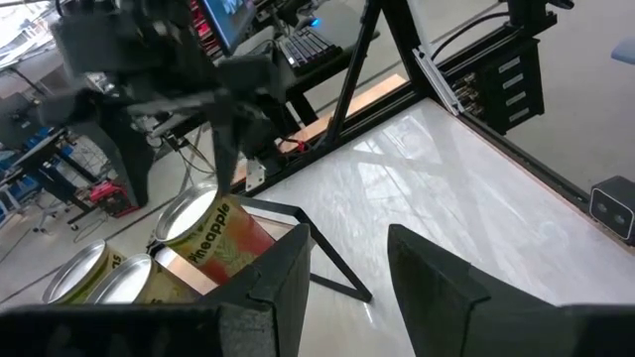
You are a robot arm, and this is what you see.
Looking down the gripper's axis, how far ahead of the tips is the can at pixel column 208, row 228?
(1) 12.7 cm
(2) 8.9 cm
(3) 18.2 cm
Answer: (1) 12.7 cm
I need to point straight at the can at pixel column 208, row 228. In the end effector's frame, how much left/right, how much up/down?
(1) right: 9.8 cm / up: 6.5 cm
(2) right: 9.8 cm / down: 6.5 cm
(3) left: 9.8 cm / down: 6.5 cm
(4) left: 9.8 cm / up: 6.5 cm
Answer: (3) left: 9.8 cm / down: 6.5 cm
